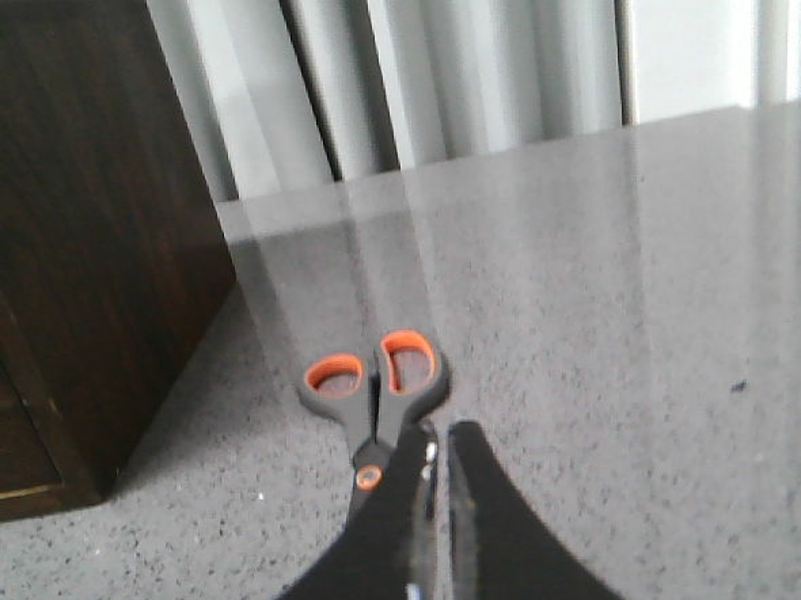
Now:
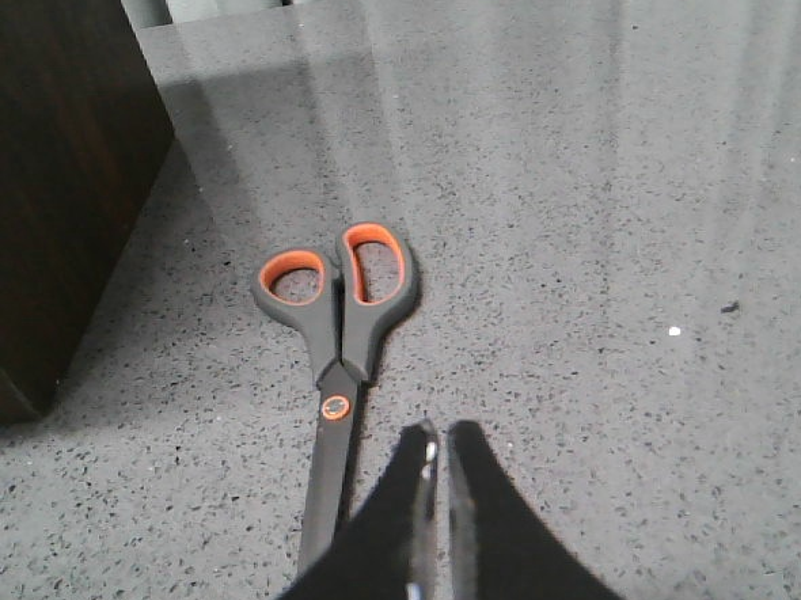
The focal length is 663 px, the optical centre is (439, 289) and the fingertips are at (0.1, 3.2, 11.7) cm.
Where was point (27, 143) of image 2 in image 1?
[119, 262]
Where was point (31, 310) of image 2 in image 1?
[105, 401]
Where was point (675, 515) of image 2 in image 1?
[693, 562]
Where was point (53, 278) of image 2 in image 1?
[126, 378]
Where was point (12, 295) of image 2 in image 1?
[92, 384]
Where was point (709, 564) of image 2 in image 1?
out of view
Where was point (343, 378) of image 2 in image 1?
[377, 453]
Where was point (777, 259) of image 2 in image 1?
[782, 347]
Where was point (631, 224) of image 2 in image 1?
[644, 325]
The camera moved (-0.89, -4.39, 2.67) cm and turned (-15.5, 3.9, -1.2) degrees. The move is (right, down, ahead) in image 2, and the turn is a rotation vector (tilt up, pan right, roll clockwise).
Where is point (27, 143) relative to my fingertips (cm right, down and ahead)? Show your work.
Match in image 1: (119, 262)
Lens distortion: small
Corrected for the turn = (119, 262) rotated by (15.5, -3.9, 1.2) degrees = (45, 63)
Parallax in y = 63 − 143 = -80 px
Pixels from centre = 63 − 289 = -226 px
Depth = (focal length × move down − pixels from centre × move ahead) ÷ parallax = (663 × (-4.39) − (-226) × 2.67) ÷ (-80) = (-2910.57 − (-603.42)) ÷ (-80) = -2307.15 ÷ (-80) = 28.8 cm
Right of the camera ≈ -17.6 cm
Down from the camera ≈ -6.3 cm
From the fingertips = (right, down, depth) − fingertips = (-17.6, -6.3, 28.8) − (0.1, 3.2, 11.7) = (-17.7, -9.5, 17.1) cm
Is that point where the fingertips would close? no
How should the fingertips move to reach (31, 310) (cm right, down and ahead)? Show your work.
Match in image 1: (105, 401)
Lens distortion: small
Corrected for the turn = (105, 401) rotated by (15.5, -3.9, 1.2) degrees = (49, 213)
Parallax in y = 213 − 310 = -97 px
Pixels from centre = 213 − 289 = -76 px
Depth = (focal length × move down − pixels from centre × move ahead) ÷ parallax = (663 × (-4.39) − (-76) × 2.67) ÷ (-97) = (-2910.57 − (-202.92)) ÷ (-97) = -2707.65 ÷ (-97) = 27.9 cm
Right of the camera ≈ -17.0 cm
Down from the camera ≈ 0.8 cm
From the fingertips = (right, down, depth) − fingertips = (-17.0, 0.8, 27.9) − (0.1, 3.2, 11.7) = (-17.1, -2.4, 16.2) cm
Is that point where the fingertips would close? no
